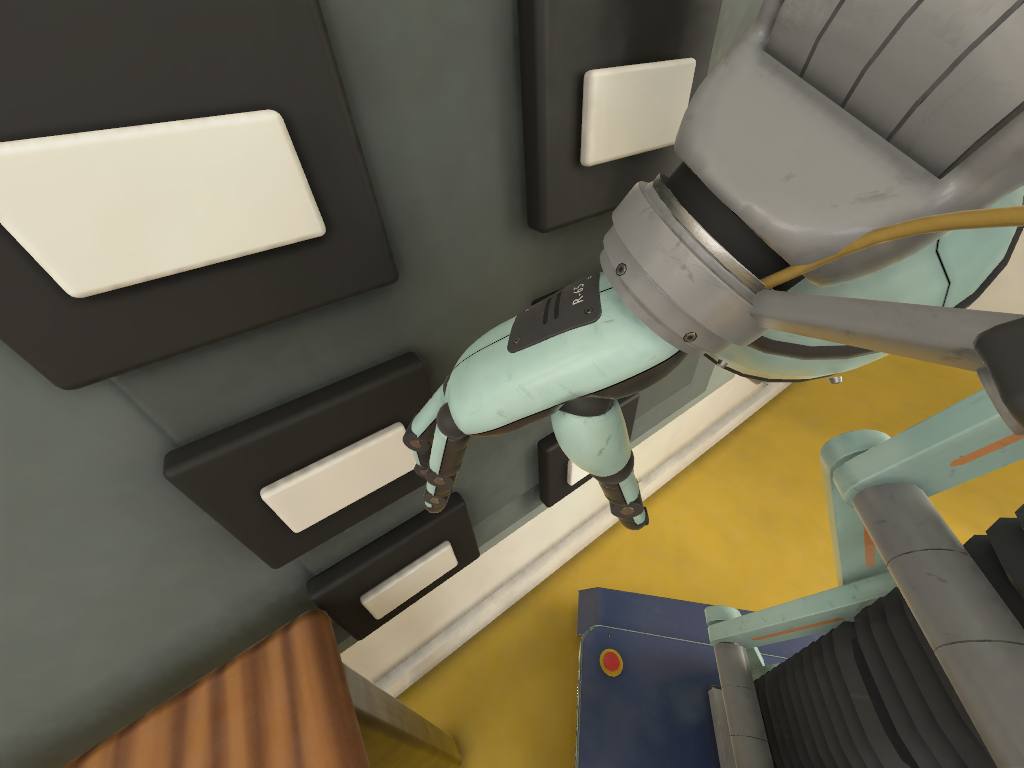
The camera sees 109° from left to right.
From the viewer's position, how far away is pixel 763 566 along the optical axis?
1.082 metres

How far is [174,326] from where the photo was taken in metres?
0.192

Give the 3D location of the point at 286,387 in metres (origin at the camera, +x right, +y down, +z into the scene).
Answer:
(-0.162, 0.003, 0.265)

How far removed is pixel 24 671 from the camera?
10.67 inches

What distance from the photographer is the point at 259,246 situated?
0.187 meters

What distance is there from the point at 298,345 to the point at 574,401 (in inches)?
8.25

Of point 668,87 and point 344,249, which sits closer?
point 344,249

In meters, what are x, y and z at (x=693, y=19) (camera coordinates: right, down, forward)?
(0.135, -0.271, 0.274)

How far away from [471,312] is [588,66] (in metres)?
0.189

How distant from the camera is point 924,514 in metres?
0.261

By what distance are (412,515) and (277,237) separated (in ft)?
1.071

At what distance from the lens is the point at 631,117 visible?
0.274m

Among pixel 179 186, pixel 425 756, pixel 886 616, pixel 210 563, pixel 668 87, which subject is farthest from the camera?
pixel 425 756

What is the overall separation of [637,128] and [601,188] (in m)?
0.046

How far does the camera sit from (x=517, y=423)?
14.8 cm

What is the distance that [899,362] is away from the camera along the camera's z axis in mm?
1688

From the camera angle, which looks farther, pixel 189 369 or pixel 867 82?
pixel 189 369

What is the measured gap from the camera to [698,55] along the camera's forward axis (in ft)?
0.963

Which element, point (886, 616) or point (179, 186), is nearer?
point (179, 186)

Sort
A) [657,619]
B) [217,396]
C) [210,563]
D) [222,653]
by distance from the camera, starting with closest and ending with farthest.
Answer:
[217,396]
[210,563]
[222,653]
[657,619]

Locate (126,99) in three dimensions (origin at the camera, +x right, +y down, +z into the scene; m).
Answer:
(-0.153, -0.113, 0.147)

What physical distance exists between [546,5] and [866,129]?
21.4 cm

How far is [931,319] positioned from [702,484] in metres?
1.413
